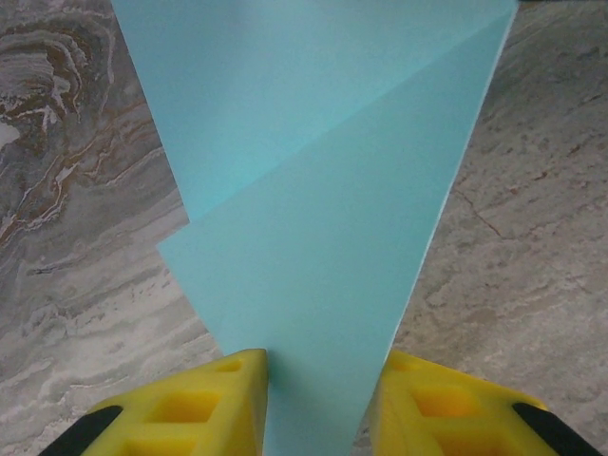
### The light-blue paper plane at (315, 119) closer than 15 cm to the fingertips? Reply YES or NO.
YES

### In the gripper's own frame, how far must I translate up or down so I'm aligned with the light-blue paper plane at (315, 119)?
up: 5.3 cm

